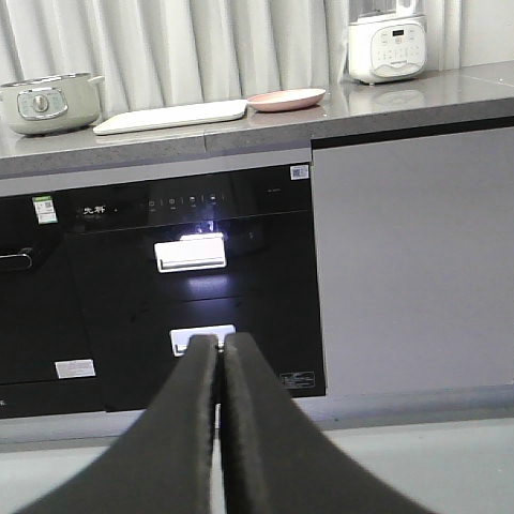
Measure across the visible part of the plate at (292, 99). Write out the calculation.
Physical span: about 17.8 cm
Opposite edges: (249, 104), (322, 96)
Span in the image = sqrt((322 - 249)^2 + (104 - 96)^2) = 73 px
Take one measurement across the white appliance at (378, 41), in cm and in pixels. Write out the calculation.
Physical span: about 21.1 cm
Opposite edges: (348, 41), (425, 41)
Span in the image = 425 - 348 = 77 px
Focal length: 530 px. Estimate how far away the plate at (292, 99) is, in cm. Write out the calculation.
Depth = focal length * physical span / span in the image = 530 * 17.8 / 73 = 129.2 cm
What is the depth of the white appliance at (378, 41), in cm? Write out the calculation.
Depth = focal length * physical span / span in the image = 530 * 21.1 / 77 = 145.2 cm
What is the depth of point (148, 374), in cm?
139.7
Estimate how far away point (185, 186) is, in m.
1.19
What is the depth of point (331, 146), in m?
1.14
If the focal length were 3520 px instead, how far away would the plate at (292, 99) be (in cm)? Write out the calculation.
Depth = focal length * physical span / span in the image = 3520 * 17.8 / 73 = 858.3 cm
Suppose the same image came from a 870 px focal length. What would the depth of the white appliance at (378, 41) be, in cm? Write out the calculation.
Depth = focal length * physical span / span in the image = 870 * 21.1 / 77 = 238.4 cm
